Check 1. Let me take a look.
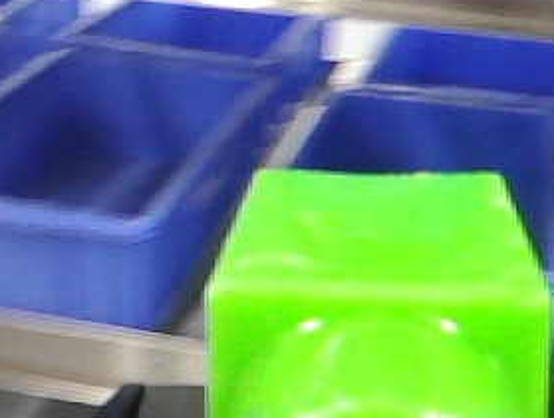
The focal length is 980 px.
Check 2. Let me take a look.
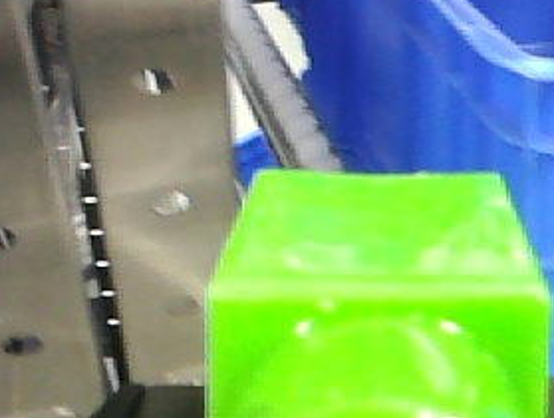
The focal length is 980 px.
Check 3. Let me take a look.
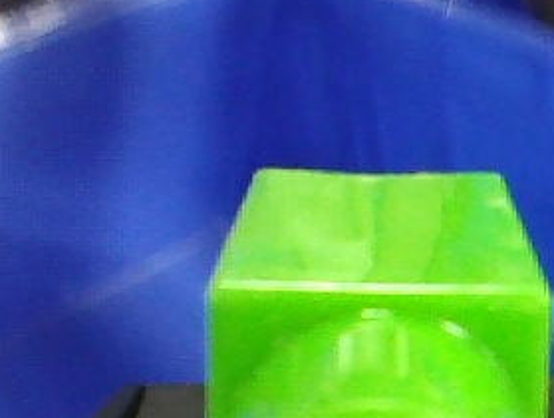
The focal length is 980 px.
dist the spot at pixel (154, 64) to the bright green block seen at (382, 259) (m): 0.45
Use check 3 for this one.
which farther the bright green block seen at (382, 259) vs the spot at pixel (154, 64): spot at pixel (154, 64)
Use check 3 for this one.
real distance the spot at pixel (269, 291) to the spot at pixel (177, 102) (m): 0.47
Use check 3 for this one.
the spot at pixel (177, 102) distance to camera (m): 0.55
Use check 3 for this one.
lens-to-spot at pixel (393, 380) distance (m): 0.09
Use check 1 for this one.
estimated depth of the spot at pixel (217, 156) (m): 1.27
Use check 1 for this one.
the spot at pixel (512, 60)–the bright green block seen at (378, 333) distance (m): 1.59
